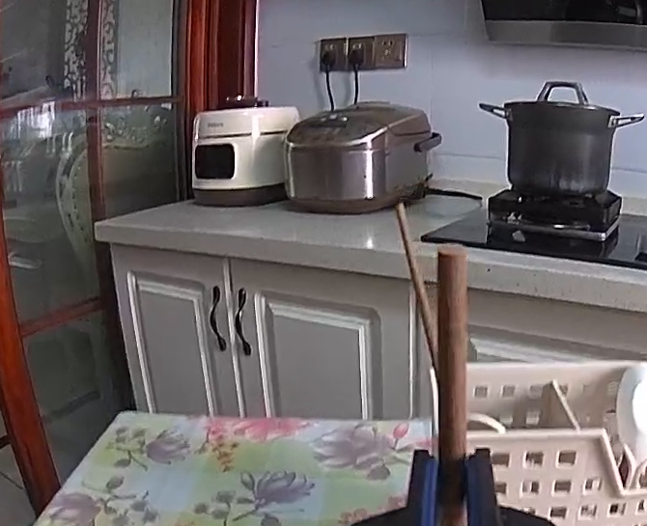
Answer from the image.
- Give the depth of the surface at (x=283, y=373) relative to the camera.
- approximately 1098 mm
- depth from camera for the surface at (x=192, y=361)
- approximately 1237 mm
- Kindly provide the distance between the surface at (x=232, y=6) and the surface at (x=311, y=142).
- approximately 733 mm
